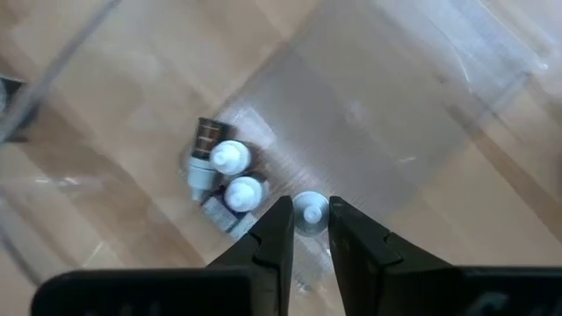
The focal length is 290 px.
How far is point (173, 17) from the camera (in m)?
0.183
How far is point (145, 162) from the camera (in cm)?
18.7
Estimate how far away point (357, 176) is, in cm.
17.9
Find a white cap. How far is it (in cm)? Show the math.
Pixel: (231, 156)
Edge pixels: (217, 170), (244, 144)
Apparent span = sqrt((244 - 217)^2 + (170 - 144)^2) = 37 px
Real span: about 2.0 cm
Depth = focal length * real span / apparent span = 290 * 2.0 / 37 = 15.7 cm
